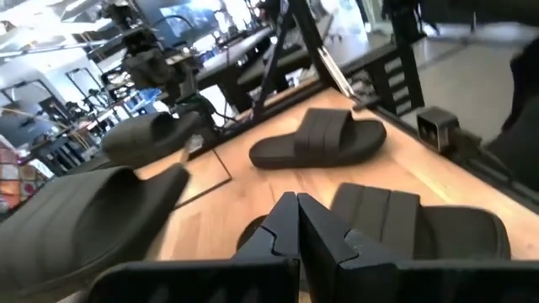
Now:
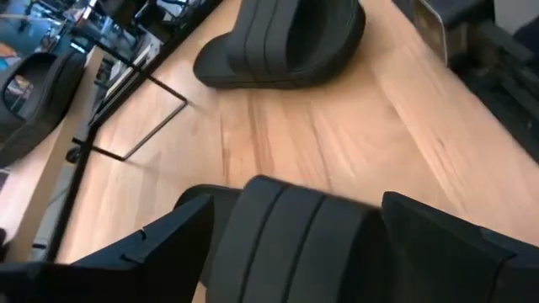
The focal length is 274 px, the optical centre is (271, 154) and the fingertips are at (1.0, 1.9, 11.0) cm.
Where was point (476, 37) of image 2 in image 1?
[452, 135]
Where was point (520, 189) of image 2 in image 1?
[494, 203]
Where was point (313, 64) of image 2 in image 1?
[355, 150]
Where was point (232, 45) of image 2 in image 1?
[300, 136]
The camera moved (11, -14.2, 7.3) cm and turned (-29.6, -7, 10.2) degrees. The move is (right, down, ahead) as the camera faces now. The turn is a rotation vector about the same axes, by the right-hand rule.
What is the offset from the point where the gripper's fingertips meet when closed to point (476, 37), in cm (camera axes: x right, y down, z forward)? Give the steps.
Match in image 1: (452, 135)
Lens distortion: small
Without the rotation = (452, 135) rotated by (29.6, 7, -10.2) degrees = (537, -93)
Disparity in y = -93 - 37 = -130 px
Pixels from centre = -93 - 154 = -247 px
Depth = (focal length * move down - pixels from centre * move ahead) / disparity = (274 * (-14.2) - (-247) * 7.3) / (-130) = (-3890.8 - (-1803.1)) / (-130) = -2087.7 / (-130) = 16.1 cm
Right of the camera ≈ 12.2 cm
Down from the camera ≈ -7.0 cm
From the fingertips = (right, down, depth) - fingertips = (12.2, -7.0, 16.1) - (1.0, 1.9, 11.0) = (11.2, -8.9, 5.1) cm
Between the fingers? no
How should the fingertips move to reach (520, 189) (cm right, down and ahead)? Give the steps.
Match in image 1: (494, 203)
Lens distortion: small
Without the rotation = (494, 203) rotated by (29.6, 7, -10.2) degrees = (573, 0)
Disparity in y = 0 - 189 = -189 px
Pixels from centre = 0 - 154 = -154 px
Depth = (focal length * move down - pixels from centre * move ahead) / disparity = (274 * (-14.2) - (-154) * 7.3) / (-189) = (-3890.8 - (-1124.2)) / (-189) = -2766.6 / (-189) = 14.6 cm
Right of the camera = (x - centre x) * depth / focal length = (520 - 271) * 14.6 / 274 = 13.3 cm
Down from the camera = (y - centre y) * depth / focal length = (189 - 154) * 14.6 / 274 = 1.9 cm
From the fingertips = (right, down, depth) - fingertips = (13.3, 1.9, 14.6) - (1.0, 1.9, 11.0) = (12.3, 0.0, 3.6) cm
Between the fingers? no
